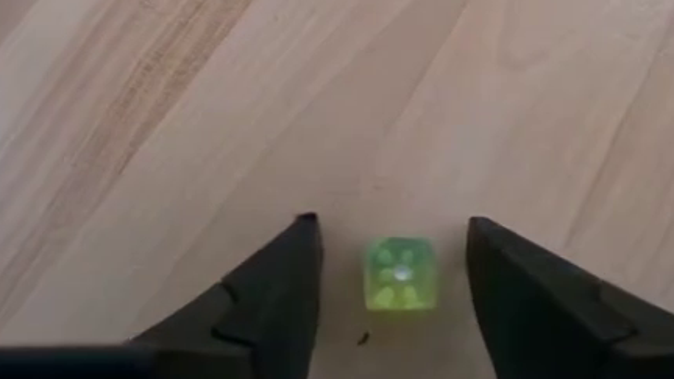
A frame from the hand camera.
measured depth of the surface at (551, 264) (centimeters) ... 8
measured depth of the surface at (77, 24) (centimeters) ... 12
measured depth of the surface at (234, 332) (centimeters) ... 6
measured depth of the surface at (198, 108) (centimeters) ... 11
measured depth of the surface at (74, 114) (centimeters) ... 11
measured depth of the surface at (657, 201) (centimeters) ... 11
